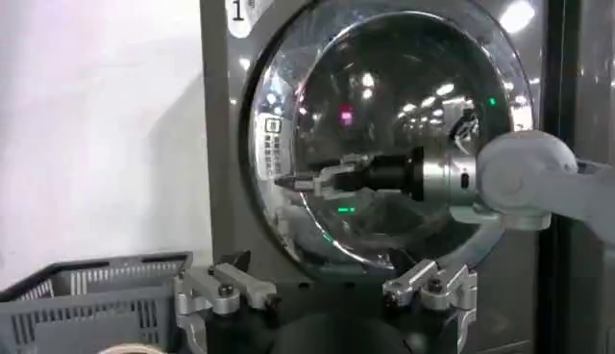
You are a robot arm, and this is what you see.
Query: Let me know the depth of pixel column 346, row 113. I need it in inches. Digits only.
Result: 23.3
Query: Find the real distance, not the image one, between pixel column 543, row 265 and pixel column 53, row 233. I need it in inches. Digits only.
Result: 58.2
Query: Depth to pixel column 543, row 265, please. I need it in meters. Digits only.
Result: 0.736
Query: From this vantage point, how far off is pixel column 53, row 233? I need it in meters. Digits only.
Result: 1.092
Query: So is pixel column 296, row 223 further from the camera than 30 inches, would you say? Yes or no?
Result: No.
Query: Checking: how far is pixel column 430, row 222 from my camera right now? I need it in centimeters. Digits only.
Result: 64.0
